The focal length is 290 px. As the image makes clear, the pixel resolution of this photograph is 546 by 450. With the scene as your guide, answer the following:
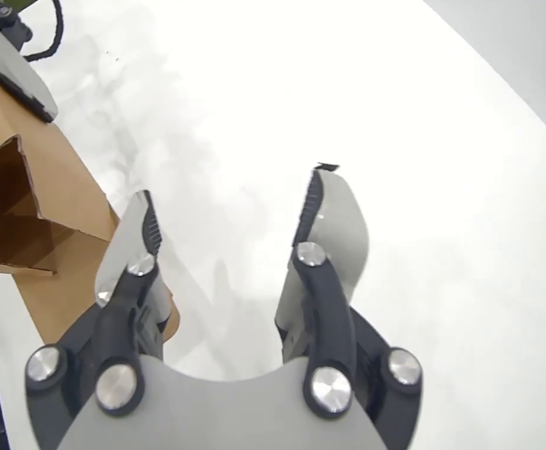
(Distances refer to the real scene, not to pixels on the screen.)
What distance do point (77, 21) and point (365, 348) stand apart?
0.52 meters

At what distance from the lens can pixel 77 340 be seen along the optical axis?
0.244 ft

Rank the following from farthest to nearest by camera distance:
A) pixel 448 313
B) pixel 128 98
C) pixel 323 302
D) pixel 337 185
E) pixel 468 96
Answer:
pixel 128 98 > pixel 468 96 > pixel 448 313 > pixel 337 185 > pixel 323 302

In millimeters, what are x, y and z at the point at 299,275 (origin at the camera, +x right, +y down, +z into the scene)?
(7, 14, 83)

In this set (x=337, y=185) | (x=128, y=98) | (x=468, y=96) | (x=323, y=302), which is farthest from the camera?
(x=128, y=98)

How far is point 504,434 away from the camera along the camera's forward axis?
23.1 cm

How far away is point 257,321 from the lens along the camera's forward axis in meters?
0.26

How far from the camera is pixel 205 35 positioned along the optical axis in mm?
315

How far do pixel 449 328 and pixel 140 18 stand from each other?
1.606 ft

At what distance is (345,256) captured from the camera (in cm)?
9.0

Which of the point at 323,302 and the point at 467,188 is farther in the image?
the point at 467,188

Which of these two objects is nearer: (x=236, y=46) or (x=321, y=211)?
(x=321, y=211)

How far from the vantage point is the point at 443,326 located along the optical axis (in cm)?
24.9

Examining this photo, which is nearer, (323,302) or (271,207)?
(323,302)

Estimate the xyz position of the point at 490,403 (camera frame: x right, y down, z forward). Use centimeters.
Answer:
(16.6, 13.6, 23.6)

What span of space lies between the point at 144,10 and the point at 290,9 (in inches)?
7.94

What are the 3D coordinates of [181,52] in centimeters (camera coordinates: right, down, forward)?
(-11.3, -21.2, 31.3)

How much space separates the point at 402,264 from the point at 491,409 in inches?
4.91

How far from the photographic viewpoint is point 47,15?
0.35 meters

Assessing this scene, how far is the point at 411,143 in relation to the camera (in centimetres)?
27.6

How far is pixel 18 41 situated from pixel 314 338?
235 mm

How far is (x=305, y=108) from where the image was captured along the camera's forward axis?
29.0 cm

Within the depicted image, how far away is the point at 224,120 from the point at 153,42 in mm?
158
